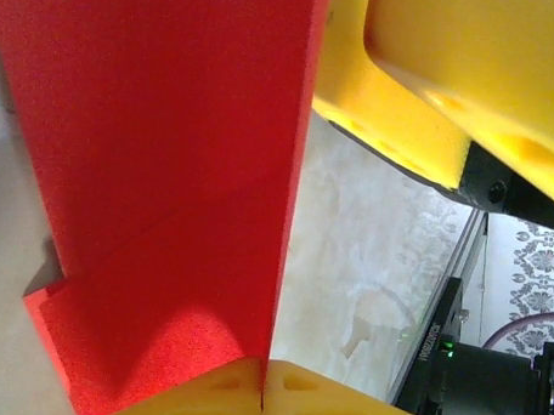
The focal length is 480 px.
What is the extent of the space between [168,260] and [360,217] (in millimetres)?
122

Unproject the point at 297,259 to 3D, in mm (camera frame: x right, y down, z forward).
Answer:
(6, 16, 153)

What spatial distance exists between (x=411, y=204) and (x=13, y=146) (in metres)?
0.235

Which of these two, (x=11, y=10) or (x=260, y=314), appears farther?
(x=260, y=314)

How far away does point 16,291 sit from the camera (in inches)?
2.78

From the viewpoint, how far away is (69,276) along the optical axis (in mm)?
77

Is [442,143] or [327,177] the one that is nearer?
[442,143]

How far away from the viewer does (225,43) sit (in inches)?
3.21

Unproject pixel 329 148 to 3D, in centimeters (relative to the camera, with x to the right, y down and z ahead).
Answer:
(1.8, -2.0, 16.7)

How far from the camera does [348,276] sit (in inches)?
7.66

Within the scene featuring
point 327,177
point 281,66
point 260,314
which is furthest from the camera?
point 327,177

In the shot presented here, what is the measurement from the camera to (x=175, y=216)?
3.62 inches

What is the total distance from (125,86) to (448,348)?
0.320m

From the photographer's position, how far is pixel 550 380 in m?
0.301

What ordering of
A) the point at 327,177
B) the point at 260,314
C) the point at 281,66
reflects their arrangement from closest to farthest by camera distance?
1. the point at 281,66
2. the point at 260,314
3. the point at 327,177

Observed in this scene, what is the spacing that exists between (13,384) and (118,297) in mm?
21

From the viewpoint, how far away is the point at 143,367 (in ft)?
0.309

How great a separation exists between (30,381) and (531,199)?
12.5 cm

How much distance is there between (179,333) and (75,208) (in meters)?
0.037

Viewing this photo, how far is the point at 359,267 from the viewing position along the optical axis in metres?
0.206

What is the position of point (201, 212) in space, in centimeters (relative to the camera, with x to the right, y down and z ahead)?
(-1.5, 0.1, 9.4)

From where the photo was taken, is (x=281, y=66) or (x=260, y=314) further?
(x=260, y=314)

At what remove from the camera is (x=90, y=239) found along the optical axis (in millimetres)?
79
